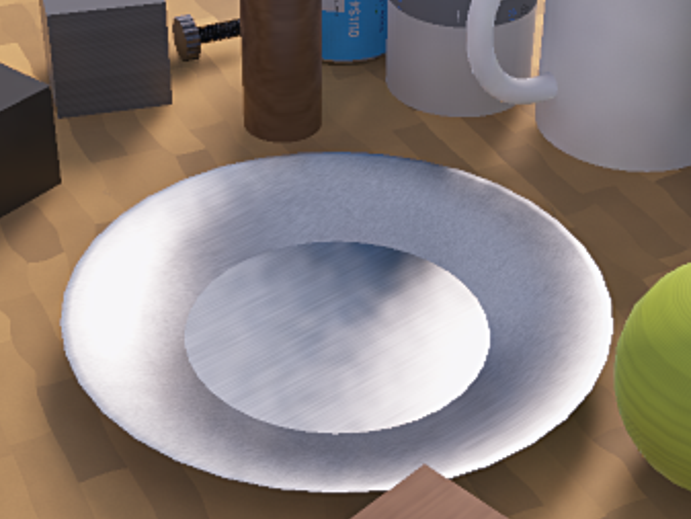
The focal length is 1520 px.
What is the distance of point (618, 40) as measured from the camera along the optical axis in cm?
54.5

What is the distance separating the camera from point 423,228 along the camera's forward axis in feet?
1.731

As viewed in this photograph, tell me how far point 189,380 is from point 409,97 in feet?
0.628

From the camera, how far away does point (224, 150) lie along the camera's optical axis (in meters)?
0.584

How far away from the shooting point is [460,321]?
49.3 centimetres

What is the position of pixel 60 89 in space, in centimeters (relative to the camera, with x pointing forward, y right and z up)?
(59.4, -11.2, 6.7)

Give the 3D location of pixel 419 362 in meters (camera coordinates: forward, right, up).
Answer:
(0.476, 0.023, -0.032)

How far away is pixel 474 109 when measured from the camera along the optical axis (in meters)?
0.604

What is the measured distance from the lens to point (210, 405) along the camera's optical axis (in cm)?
45.5

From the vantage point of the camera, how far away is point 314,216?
533 millimetres

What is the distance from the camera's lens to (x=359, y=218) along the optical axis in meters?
0.533
